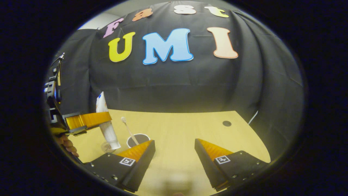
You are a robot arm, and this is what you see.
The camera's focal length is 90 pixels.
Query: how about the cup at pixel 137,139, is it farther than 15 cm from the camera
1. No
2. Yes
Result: 2
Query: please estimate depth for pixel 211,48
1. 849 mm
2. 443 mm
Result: 2
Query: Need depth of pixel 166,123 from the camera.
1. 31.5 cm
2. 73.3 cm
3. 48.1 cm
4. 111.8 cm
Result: 3
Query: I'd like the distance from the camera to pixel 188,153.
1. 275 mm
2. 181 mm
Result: 1
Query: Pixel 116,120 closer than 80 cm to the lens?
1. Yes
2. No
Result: 1
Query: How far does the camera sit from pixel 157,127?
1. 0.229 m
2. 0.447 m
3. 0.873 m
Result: 2
